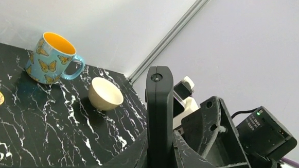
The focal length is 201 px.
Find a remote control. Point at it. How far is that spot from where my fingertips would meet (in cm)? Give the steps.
Where the fingertips would meet: at (160, 135), depth ≈ 14.9 cm
Remote control: at (160, 102), depth ≈ 9.1 cm
Forward = object depth − fingertip depth = 9.1 − 14.9 = -5.8 cm
Right of the fingertips ≈ 0.1 cm
Down from the fingertips ≈ -2.2 cm
Total distance = √(forward² + right² + down²) = √((-5.8)² + 0.1² + (-2.2)²) = 6.2 cm
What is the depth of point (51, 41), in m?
0.52
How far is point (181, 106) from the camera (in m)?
0.27
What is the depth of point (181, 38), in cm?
89.3
